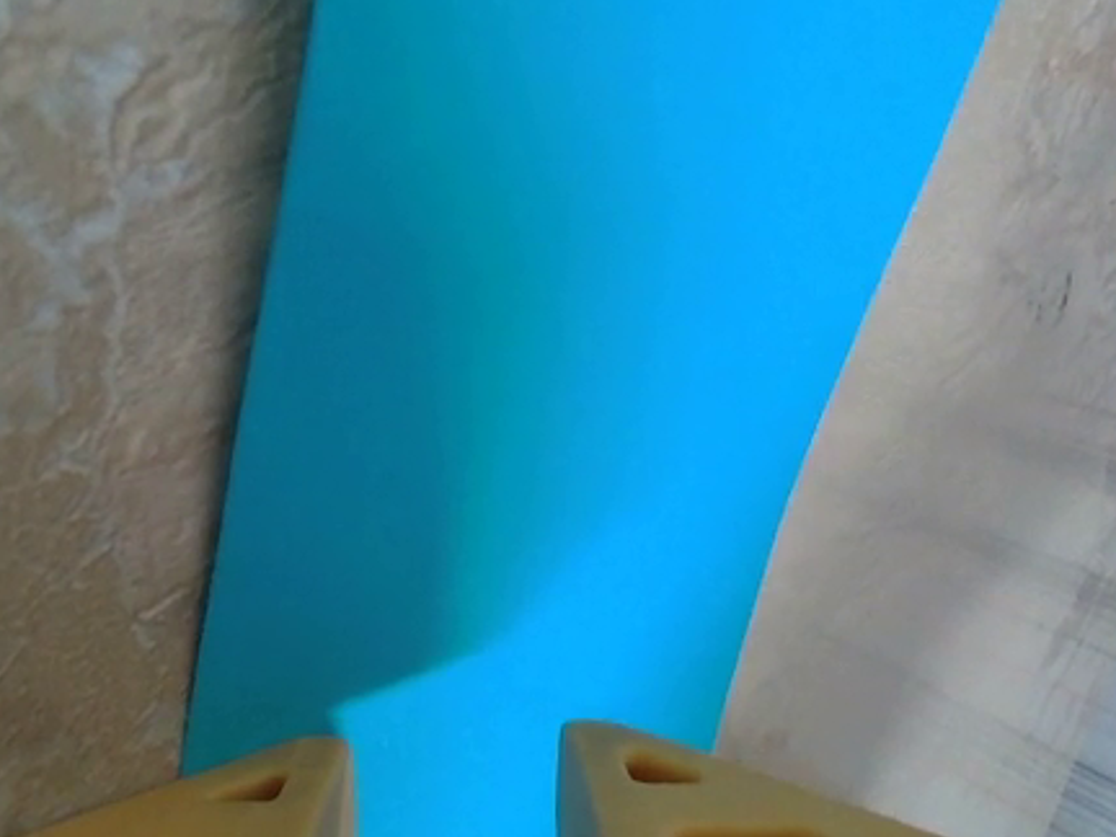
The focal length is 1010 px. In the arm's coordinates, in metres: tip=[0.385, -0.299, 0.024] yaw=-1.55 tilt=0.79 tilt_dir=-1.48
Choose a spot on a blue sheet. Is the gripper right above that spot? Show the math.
Blue sheet: at (644, 45)
Going straight down, the gripper lands at: (398, 735)
Error right in the picture ≈ 0.027 m
Error up in the picture ≈ 0.062 m
Picture right, in the arm's axes = (cos(yaw), sin(yaw)) = (cos(-1.55), sin(-1.55)) = (0.021, -1.000)
Picture up, in the arm's axes = (-sin(yaw), cos(yaw)) = (1.000, 0.021)
Move = error right × picture right + error up × picture up = 0.027 × (0.021, -1.000) + 0.062 × (1.000, 0.021) = (0.063, -0.026) m
Target = tip + move = (0.385, -0.299) + (0.063, -0.026) = (0.448, -0.325) m
Length of the move = √(0.063² + (-0.026)²) = 0.068 m
Lined up (within 0.02 m)? 0.068 ≥ 0.02, so no
